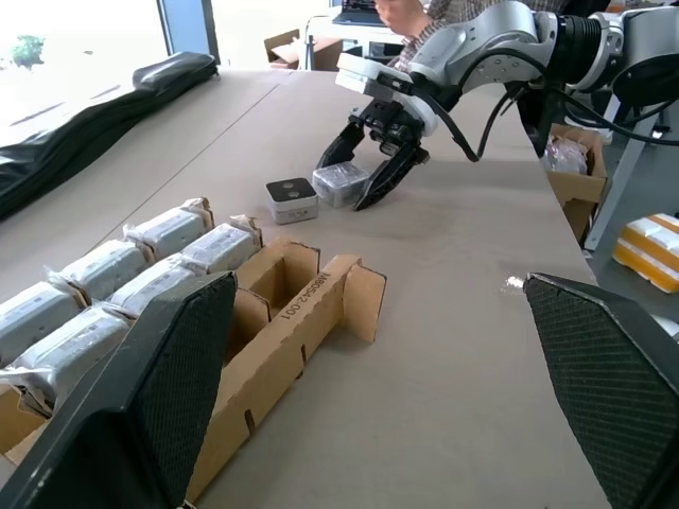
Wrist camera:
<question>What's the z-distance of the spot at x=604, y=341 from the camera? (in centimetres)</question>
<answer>7.2 centimetres</answer>
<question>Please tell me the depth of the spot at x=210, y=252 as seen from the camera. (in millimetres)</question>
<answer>240 millimetres</answer>
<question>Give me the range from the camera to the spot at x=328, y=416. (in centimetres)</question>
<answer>21.0 centimetres</answer>
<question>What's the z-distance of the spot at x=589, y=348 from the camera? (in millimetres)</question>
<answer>77 millimetres</answer>
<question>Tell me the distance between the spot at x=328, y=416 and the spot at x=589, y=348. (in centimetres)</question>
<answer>15.7 centimetres</answer>
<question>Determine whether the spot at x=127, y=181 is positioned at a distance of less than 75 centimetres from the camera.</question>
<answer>Yes</answer>
